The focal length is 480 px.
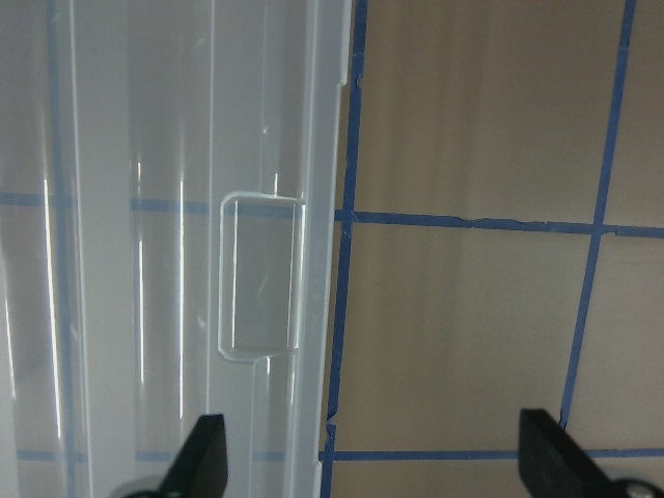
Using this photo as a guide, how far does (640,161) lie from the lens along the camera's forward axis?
0.448 metres

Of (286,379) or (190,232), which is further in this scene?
(286,379)

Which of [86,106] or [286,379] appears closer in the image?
[86,106]

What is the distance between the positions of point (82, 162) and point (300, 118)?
18.3cm

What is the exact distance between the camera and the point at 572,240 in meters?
0.458

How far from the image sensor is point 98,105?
389mm

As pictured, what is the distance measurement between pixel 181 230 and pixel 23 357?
18.2 cm

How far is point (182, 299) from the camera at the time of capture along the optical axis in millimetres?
430

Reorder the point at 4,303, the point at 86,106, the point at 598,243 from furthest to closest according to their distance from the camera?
the point at 598,243
the point at 4,303
the point at 86,106

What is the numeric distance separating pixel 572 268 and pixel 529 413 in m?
0.368

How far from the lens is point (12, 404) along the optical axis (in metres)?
0.434

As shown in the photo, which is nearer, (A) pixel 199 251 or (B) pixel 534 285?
(A) pixel 199 251

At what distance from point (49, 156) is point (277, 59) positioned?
0.203 m

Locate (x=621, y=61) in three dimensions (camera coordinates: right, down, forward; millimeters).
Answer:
(256, -167, 427)

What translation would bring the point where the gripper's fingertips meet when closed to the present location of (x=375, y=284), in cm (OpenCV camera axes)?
(2.6, -2.5, 28.6)

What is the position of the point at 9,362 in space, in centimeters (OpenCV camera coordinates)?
(-28.7, 10.1, 42.5)

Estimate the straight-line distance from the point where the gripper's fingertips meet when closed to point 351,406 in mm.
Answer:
324

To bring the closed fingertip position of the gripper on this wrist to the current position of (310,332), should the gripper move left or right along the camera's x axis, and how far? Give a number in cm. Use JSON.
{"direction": "left", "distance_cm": 3.4}

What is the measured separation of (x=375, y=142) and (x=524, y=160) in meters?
0.138

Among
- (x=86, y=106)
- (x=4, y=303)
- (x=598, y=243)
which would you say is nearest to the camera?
(x=86, y=106)

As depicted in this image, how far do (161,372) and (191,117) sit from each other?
230 mm

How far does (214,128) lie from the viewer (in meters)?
0.403

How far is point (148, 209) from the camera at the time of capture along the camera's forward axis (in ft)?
1.348

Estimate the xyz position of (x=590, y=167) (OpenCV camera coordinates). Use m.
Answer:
(0.237, -0.075, 0.444)

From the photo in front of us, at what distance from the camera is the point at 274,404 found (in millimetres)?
461

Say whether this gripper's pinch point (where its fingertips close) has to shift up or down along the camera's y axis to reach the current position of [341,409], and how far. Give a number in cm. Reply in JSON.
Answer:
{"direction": "down", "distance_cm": 9.8}

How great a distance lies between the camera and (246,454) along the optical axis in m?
0.469
